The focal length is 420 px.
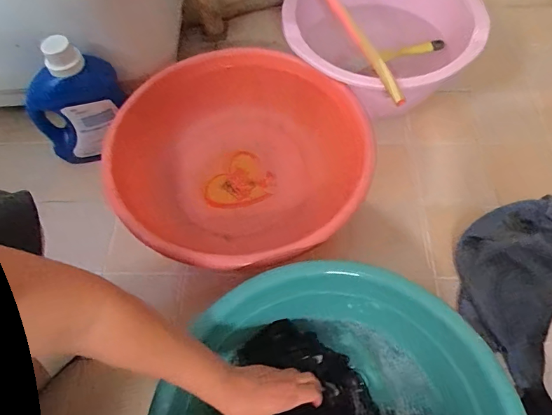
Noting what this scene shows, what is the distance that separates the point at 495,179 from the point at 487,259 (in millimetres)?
198

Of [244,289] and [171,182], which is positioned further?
[171,182]

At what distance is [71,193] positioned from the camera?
2.860 feet

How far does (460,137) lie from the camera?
2.797ft

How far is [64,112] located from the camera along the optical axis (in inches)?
30.18

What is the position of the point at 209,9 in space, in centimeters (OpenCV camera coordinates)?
(-17.0, -50.3, 105.8)

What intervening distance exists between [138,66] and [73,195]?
1.015 feet

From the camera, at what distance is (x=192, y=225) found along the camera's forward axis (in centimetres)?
75.2

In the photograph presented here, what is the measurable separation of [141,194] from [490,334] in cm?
63.5

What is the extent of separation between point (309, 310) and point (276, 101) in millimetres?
420

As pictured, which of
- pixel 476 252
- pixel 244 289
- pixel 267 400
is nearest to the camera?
pixel 267 400

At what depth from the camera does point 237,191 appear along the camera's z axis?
0.770m

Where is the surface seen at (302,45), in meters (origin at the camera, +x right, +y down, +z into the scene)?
(0.051, -0.316, 0.810)

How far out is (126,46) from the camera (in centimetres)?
84.9

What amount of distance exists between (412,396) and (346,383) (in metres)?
0.104

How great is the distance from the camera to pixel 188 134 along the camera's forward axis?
803 mm

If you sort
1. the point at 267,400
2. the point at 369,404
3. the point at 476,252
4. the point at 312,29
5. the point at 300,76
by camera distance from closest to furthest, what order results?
the point at 267,400 → the point at 369,404 → the point at 476,252 → the point at 300,76 → the point at 312,29

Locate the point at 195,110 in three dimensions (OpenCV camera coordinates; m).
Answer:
(-0.157, -0.190, 0.816)

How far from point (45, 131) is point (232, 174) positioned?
411mm

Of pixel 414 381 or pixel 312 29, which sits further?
pixel 312 29

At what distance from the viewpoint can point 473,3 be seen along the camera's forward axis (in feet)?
2.574

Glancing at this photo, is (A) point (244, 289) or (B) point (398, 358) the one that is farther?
(B) point (398, 358)

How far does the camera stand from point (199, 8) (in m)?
1.055
